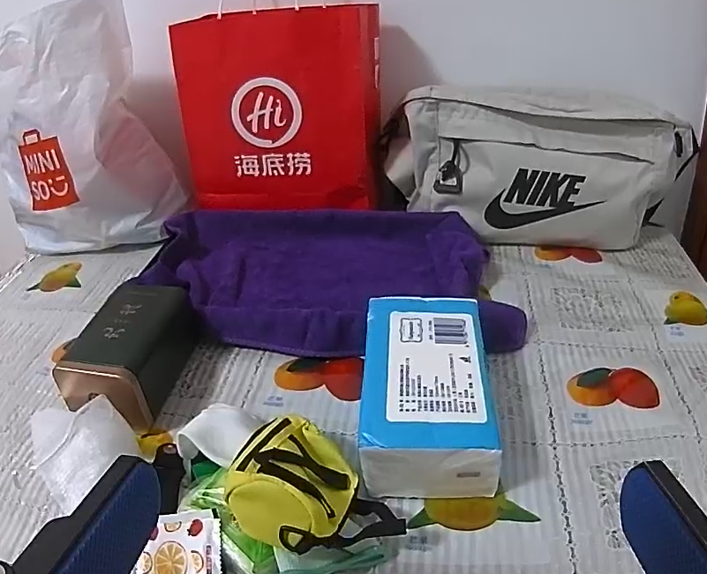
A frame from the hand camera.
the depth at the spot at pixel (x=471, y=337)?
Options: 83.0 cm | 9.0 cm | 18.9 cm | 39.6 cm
39.6 cm
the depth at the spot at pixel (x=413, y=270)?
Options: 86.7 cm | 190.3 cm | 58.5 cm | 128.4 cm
58.5 cm
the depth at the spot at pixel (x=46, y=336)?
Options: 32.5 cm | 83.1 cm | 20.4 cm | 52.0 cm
52.0 cm
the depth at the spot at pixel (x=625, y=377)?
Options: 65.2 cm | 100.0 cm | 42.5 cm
42.5 cm
